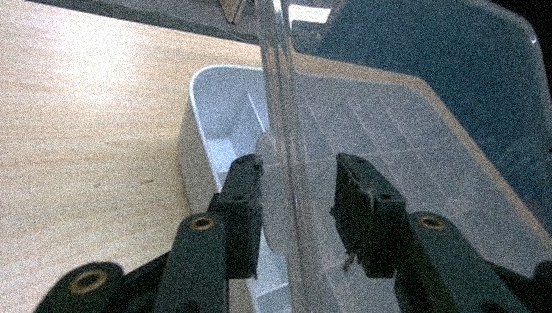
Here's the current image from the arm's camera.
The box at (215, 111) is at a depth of 240 millimetres.
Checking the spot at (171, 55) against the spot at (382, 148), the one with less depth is the spot at (382, 148).
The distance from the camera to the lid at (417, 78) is 190 millimetres.
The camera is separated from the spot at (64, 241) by 173 millimetres.
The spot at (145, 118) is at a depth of 248 millimetres.
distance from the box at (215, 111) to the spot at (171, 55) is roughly 115 millimetres
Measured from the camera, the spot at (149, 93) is 265 millimetres away.
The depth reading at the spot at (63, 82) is 230 millimetres.
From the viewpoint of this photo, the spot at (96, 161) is 209 millimetres away.
